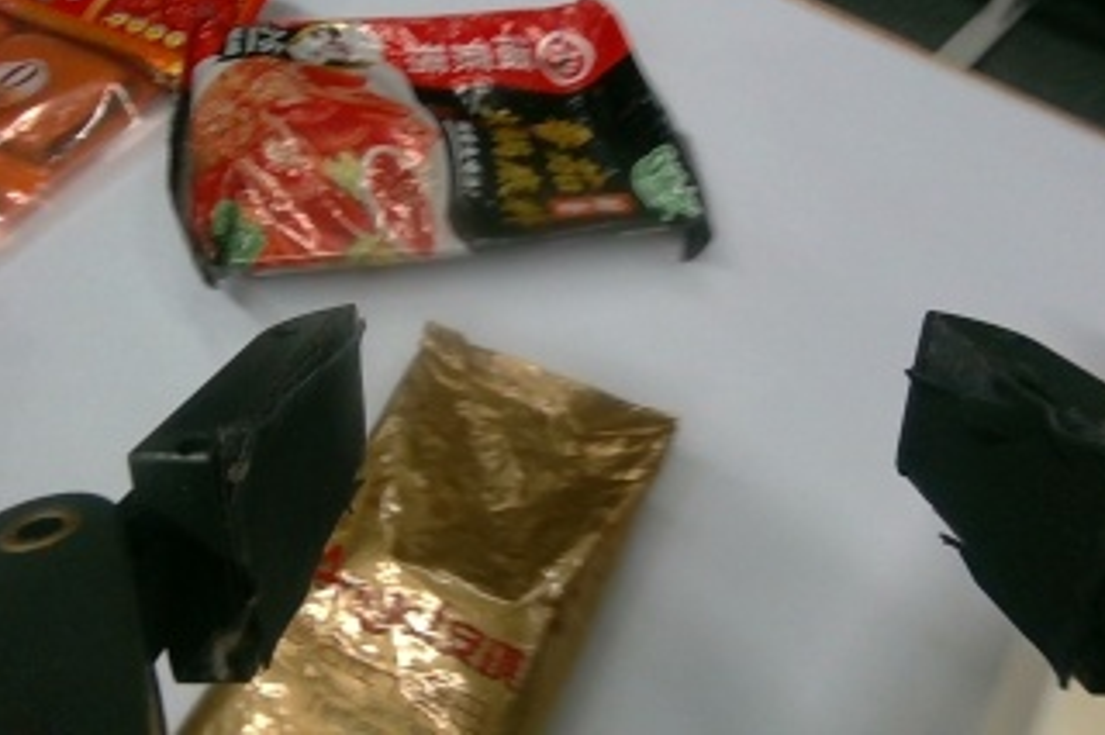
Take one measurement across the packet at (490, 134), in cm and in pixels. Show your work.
Physical size ≈ 19.3 cm
Edges: (178, 150), (668, 125)
Size in the image = √((668 − 178)² + (150 − 125)²) = 491 px
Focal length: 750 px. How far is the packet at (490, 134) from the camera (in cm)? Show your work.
Distance = focal length × physical size / size in the image = 750 × 19.3 / 491 = 29.5 cm
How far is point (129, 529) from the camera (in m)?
0.064
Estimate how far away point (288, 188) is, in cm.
27.1
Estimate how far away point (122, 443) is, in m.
0.250
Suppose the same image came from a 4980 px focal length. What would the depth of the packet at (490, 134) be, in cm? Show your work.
Distance = focal length × physical size / size in the image = 4980 × 19.3 / 491 = 195.8 cm
